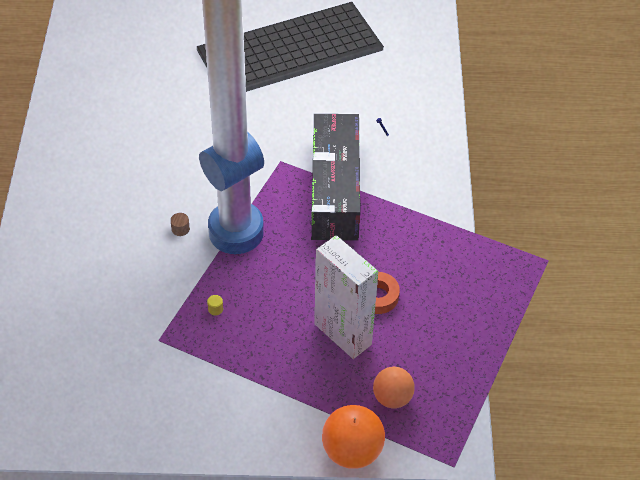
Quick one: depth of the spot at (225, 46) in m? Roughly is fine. Around 1.5 meters
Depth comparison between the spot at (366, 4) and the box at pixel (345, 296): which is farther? The spot at (366, 4)
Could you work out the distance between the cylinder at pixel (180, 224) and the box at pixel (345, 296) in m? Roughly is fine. Around 0.3 meters
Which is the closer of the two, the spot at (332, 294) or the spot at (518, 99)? The spot at (332, 294)
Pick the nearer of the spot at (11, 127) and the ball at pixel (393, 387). The ball at pixel (393, 387)
